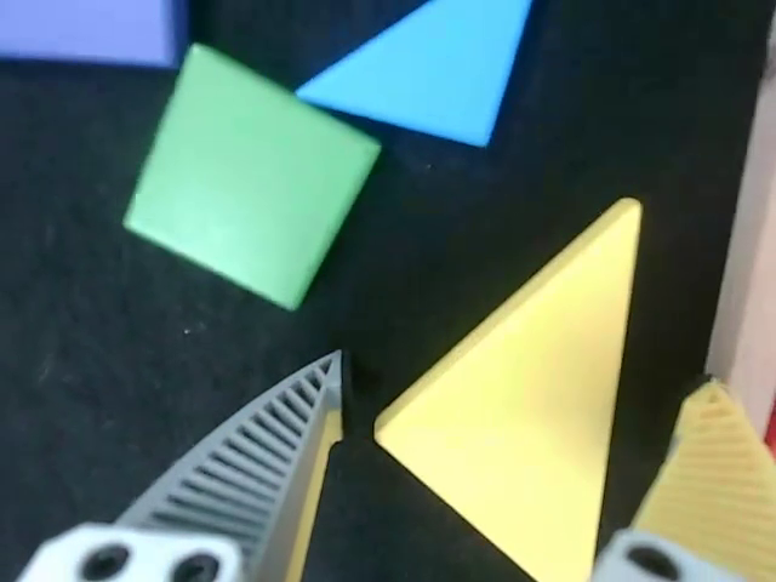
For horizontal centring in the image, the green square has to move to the right.
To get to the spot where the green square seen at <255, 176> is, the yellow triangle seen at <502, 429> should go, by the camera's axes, 4.7 centimeters left, 4.9 centimeters up and 2.1 centimeters back.
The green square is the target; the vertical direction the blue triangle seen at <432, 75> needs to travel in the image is down.
